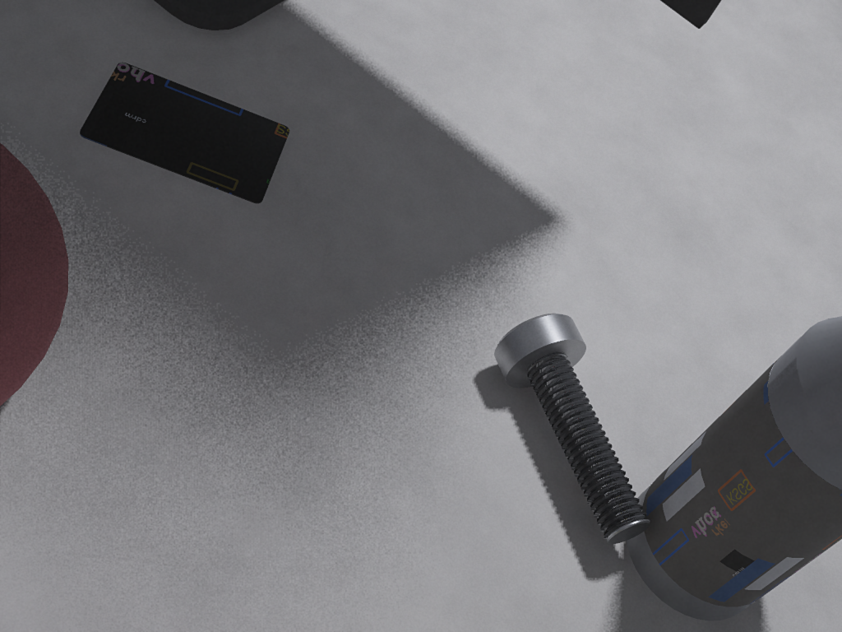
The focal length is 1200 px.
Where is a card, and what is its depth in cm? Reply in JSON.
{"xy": [187, 132], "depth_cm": 55.4}
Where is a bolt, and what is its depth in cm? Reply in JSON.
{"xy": [571, 417], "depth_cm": 49.8}
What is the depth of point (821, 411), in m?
0.399
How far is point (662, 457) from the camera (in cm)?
53.7
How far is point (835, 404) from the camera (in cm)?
39.6
